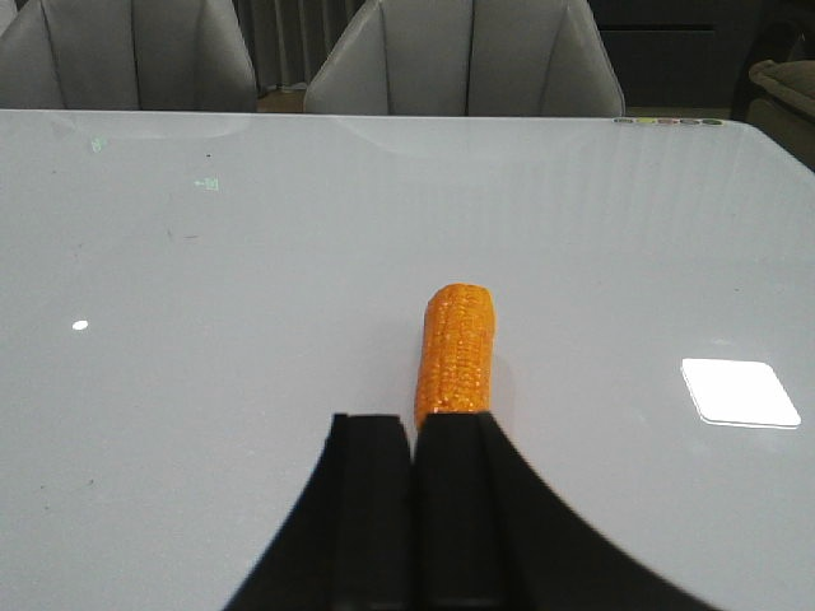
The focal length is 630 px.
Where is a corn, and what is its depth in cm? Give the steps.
Position in the image: (457, 350)
Edges: (422, 355), (492, 359)
Apparent size = √((492 − 422)² + (359 − 355)²) = 70 px
Actual size ≈ 3.9 cm
Distance = focal length × actual size / apparent size = 630 × 3.9 / 70 = 35.1 cm
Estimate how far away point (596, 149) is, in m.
0.745
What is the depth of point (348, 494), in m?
0.090
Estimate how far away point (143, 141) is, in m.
0.785
